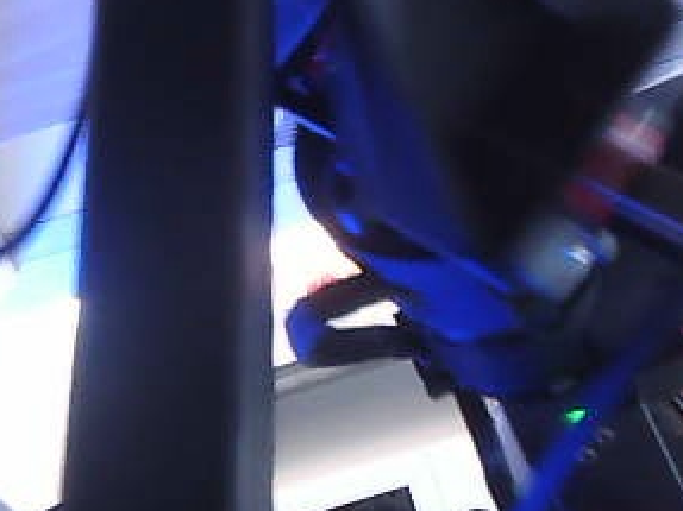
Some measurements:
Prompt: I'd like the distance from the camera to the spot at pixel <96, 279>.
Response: approximately 0.080 meters

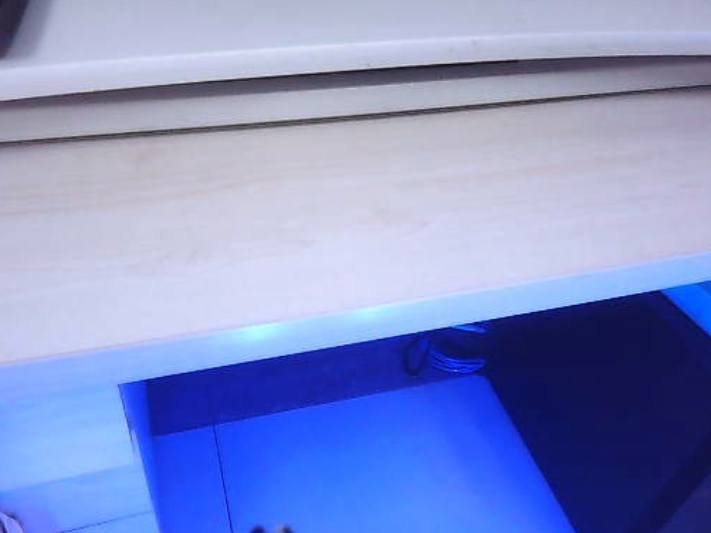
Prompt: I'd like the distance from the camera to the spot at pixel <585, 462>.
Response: approximately 0.971 meters

